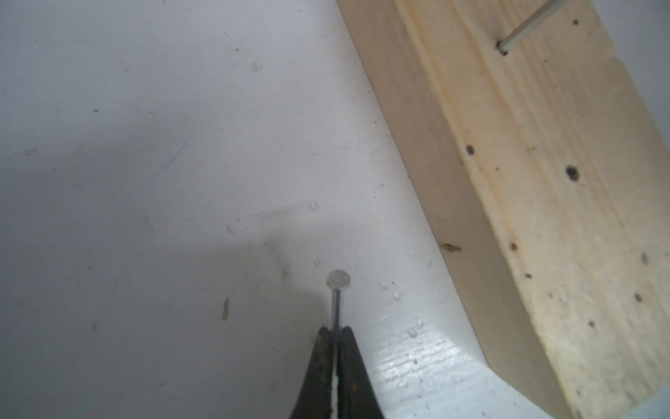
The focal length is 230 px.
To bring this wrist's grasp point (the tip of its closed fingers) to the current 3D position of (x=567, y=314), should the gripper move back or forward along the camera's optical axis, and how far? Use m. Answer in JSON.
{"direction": "back", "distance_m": 0.019}

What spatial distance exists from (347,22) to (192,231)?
122 millimetres

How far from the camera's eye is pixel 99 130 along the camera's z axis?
105 mm

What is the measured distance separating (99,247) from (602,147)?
7.86 inches

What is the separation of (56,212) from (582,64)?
21.7 cm

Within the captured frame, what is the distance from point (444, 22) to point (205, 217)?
4.71 inches

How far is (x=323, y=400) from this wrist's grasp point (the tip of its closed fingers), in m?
0.034

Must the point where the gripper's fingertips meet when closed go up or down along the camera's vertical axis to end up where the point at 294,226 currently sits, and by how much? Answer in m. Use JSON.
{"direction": "up", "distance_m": 0.041}

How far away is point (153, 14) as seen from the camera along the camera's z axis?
114 mm

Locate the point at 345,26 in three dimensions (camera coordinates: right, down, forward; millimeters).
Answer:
(6, -88, 124)

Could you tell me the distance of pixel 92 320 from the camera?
9.6cm

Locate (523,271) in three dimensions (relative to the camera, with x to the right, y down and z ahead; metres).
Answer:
(0.062, 0.020, 0.077)

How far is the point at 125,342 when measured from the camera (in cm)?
9.6

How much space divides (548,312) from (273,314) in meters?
0.101

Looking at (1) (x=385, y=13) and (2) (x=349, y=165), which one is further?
(2) (x=349, y=165)

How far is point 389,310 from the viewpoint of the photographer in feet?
0.358

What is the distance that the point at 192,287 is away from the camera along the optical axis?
0.333 feet

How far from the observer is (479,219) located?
8.3 centimetres

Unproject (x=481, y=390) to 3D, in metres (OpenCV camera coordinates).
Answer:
(0.069, 0.081, 0.109)

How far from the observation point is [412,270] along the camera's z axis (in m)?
0.113

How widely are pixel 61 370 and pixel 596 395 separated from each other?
192 mm

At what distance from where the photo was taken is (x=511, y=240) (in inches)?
3.07

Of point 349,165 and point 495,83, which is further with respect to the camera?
point 349,165

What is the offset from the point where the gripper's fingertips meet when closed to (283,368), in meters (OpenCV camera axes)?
(-0.022, 0.016, 0.006)
